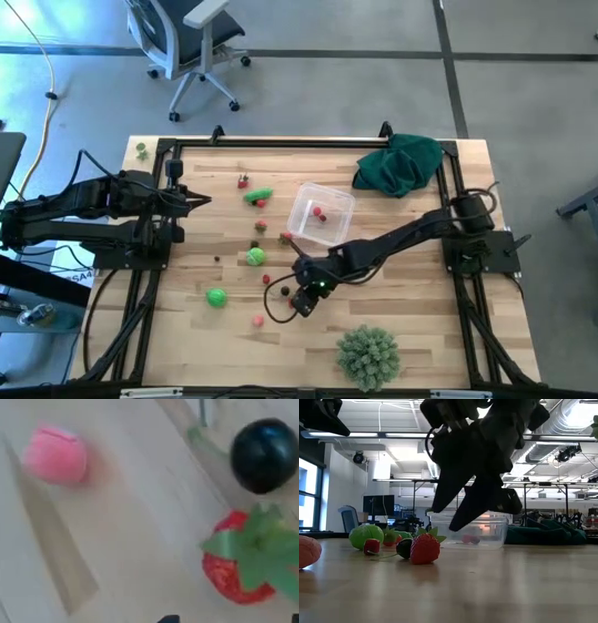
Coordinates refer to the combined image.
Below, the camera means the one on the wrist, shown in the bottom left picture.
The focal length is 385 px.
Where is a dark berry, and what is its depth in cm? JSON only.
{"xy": [265, 453], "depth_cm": 12.2}
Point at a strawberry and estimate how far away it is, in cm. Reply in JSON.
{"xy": [246, 564], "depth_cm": 12.9}
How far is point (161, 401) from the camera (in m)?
0.16
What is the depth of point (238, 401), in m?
0.14
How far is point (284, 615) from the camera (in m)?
0.14
